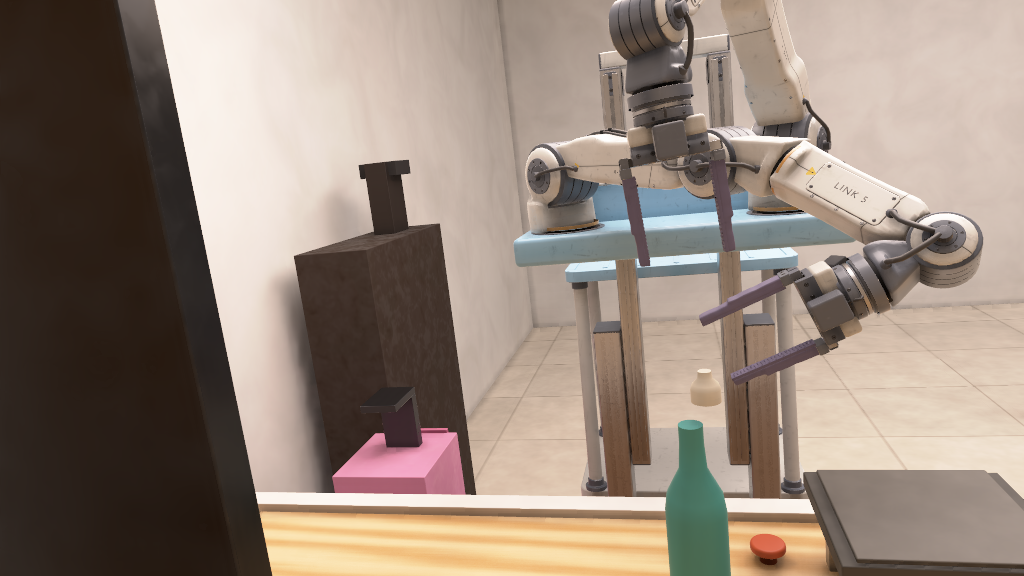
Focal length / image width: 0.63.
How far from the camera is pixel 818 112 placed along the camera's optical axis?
471.0 cm

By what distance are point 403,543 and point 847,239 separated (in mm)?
816

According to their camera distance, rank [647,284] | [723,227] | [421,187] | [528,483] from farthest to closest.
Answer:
1. [647,284]
2. [421,187]
3. [528,483]
4. [723,227]

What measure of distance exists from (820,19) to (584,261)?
443.4 cm

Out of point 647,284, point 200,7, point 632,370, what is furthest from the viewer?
point 647,284

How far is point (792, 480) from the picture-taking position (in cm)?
145.1

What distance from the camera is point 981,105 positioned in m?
4.48

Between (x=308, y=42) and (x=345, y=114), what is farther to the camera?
(x=345, y=114)

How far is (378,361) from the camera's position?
197.7 centimetres

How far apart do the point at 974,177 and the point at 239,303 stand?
4909 mm

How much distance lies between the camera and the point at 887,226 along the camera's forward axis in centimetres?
70.6

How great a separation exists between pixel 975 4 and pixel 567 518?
16.497 feet

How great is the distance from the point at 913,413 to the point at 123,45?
3.60 metres

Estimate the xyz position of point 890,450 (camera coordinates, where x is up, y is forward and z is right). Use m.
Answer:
(-0.701, 2.827, 1.633)

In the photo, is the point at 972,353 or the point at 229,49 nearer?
the point at 229,49

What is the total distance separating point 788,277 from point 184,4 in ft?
5.54

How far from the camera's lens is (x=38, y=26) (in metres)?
0.35

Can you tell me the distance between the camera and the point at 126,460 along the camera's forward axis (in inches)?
15.63

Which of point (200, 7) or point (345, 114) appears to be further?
point (345, 114)

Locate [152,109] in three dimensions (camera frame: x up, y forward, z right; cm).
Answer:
(9.6, 35.3, -19.4)

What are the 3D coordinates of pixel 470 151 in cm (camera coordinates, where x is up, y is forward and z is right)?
(85.6, 411.1, -26.0)

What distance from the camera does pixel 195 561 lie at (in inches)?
15.81

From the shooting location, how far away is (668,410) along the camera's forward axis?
3518 millimetres
